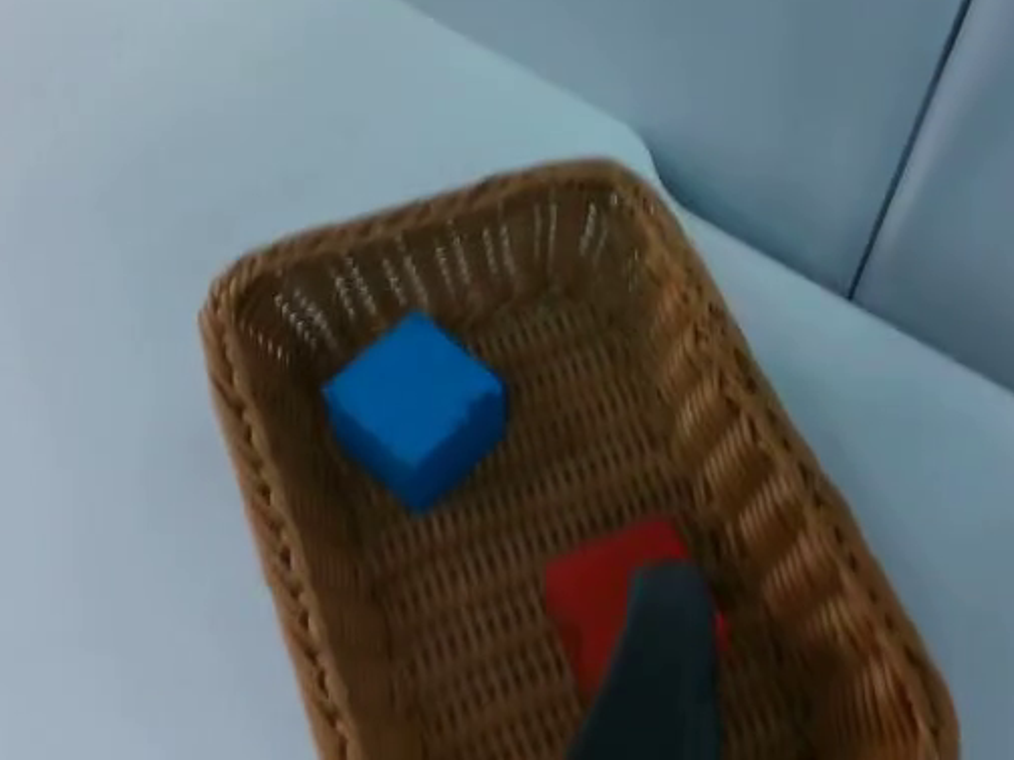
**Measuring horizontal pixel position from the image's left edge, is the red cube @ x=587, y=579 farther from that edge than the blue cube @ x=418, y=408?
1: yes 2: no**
1

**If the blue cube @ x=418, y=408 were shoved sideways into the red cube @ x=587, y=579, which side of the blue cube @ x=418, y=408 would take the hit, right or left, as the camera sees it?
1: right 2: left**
1

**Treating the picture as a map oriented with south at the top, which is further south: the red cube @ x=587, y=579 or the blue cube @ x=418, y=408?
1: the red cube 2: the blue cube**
2

